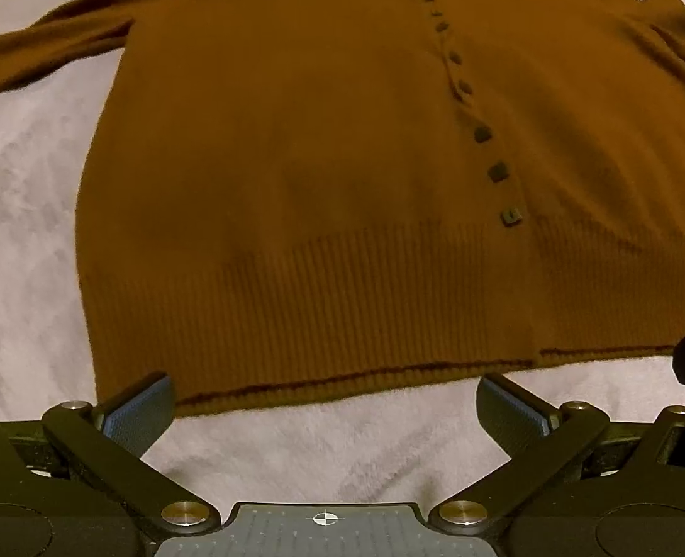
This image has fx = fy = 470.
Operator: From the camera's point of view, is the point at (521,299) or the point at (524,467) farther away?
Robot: point at (521,299)
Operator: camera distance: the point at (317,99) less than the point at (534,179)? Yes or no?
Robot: no
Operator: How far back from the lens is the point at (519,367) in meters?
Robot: 0.208
